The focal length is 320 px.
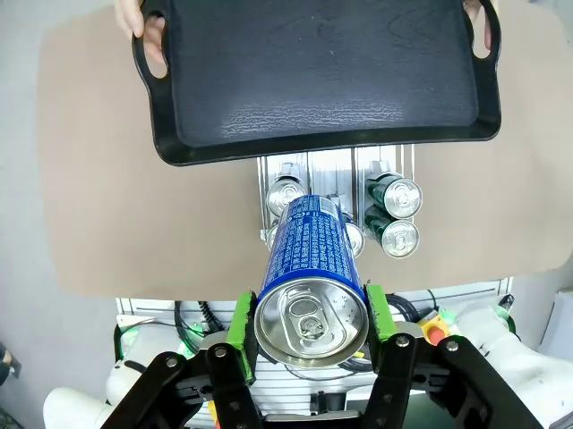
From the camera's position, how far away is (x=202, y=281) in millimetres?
578

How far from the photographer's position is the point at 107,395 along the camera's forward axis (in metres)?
0.530

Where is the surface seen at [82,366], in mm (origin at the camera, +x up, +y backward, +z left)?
(-1025, -1765, 1402)

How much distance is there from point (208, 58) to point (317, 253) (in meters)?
0.276

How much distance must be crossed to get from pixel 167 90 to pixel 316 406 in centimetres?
82.6

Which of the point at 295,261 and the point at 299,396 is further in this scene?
the point at 299,396

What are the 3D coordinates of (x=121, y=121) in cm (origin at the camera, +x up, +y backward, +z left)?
(17.8, -52.2, 30.0)

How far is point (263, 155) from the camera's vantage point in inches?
13.09

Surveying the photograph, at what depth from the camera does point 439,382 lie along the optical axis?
0.299 feet

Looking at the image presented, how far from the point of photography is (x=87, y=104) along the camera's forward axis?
517 millimetres

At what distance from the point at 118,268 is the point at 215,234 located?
0.728 ft

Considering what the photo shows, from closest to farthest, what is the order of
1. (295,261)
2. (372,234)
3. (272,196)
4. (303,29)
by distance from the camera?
(295,261) → (303,29) → (272,196) → (372,234)

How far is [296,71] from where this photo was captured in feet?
1.057

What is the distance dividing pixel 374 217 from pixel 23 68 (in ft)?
6.854

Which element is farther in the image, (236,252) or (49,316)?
(49,316)

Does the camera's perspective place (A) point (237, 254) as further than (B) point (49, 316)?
No

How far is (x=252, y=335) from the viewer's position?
0.127 m

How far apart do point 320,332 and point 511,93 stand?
2.033ft

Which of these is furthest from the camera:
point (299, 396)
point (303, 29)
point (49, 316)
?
point (49, 316)

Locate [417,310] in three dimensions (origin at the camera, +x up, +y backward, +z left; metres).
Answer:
(-0.226, -0.730, -0.323)

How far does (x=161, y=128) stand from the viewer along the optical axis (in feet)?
1.062

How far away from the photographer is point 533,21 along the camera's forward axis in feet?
1.457

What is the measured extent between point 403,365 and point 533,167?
25.15 inches
